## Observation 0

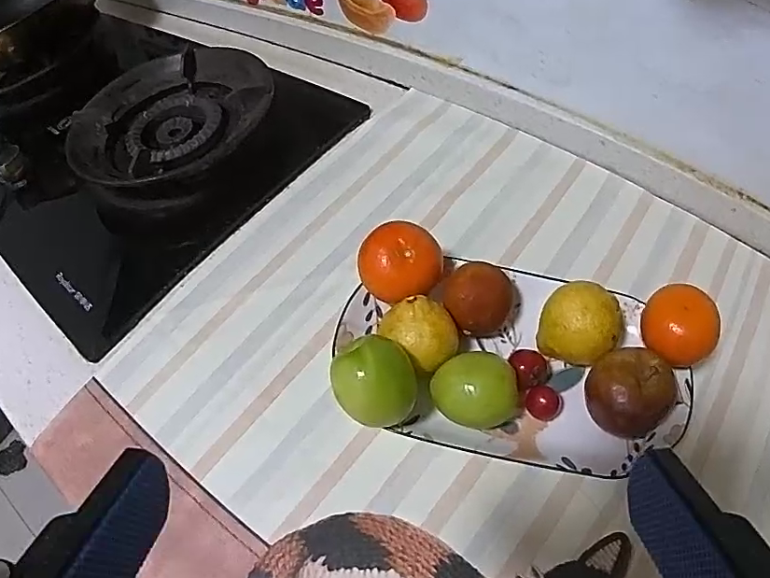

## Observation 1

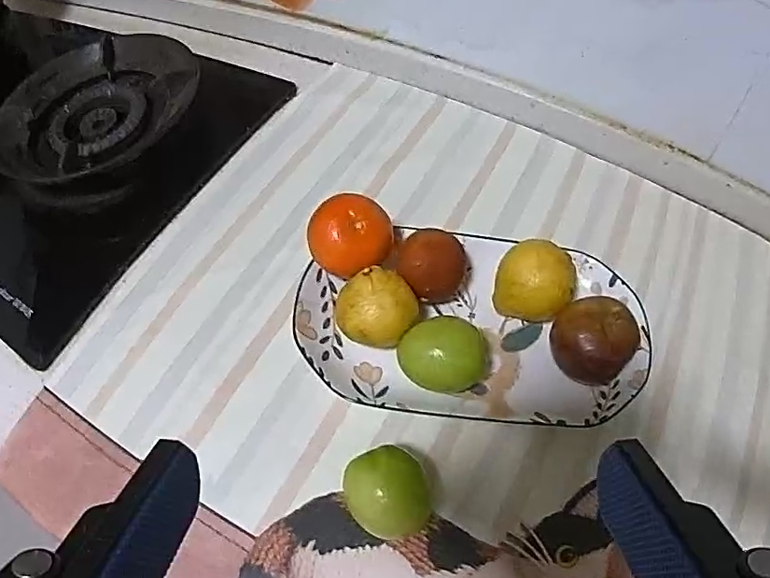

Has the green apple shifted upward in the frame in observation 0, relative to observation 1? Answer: Yes
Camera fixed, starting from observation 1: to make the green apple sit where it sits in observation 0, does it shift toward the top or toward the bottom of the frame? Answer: Toward the top
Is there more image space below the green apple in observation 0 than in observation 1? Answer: Yes
